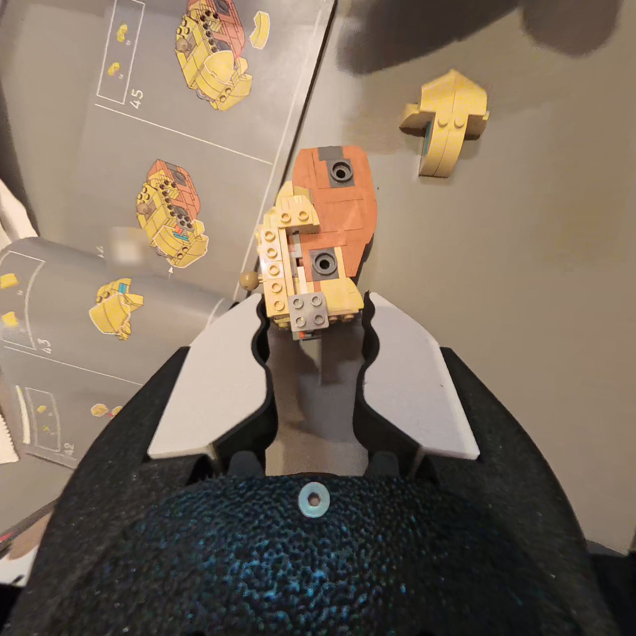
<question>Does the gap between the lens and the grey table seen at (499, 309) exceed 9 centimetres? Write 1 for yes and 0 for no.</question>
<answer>1</answer>
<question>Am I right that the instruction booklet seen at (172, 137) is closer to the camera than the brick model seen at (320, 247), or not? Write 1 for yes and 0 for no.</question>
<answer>0</answer>
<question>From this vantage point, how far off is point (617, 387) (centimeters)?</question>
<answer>16.1 centimetres</answer>
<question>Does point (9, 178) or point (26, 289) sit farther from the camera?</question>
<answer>point (9, 178)</answer>
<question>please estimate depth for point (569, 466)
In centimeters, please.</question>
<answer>16.9 centimetres</answer>
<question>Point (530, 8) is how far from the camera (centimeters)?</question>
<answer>14.0 centimetres</answer>
